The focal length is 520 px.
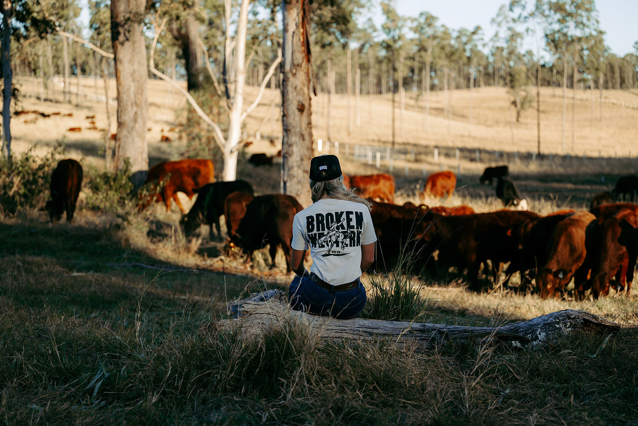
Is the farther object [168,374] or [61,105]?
[61,105]

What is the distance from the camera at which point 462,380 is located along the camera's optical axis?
3.60 meters

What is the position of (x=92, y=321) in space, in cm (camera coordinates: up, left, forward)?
(-106, 221, 507)

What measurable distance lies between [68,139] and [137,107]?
1830 cm

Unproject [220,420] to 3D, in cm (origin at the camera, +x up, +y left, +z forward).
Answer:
(-122, 58, 307)

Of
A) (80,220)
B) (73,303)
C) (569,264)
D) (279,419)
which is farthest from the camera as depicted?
(80,220)

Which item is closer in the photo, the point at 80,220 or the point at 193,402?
the point at 193,402

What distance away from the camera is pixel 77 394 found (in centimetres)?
344

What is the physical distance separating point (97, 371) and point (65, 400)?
320 millimetres

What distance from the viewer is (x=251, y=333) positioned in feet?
12.7

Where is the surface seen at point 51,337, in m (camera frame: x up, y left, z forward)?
(-1.01, 2.17, 4.23)

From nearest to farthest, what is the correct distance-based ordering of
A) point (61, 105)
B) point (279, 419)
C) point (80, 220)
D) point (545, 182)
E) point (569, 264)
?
point (279, 419), point (569, 264), point (80, 220), point (545, 182), point (61, 105)

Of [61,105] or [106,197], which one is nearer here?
[106,197]

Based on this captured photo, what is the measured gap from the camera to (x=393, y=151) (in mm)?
44906

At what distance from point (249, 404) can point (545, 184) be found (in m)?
25.8

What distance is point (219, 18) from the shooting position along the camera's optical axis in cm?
3350

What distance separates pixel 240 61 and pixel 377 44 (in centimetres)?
5040

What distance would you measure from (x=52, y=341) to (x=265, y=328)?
1.70 m

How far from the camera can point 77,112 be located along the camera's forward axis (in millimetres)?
47062

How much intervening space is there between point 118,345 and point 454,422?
264 cm

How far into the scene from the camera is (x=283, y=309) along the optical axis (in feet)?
13.7

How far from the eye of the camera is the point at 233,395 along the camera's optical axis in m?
3.43

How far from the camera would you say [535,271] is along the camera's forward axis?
891 cm
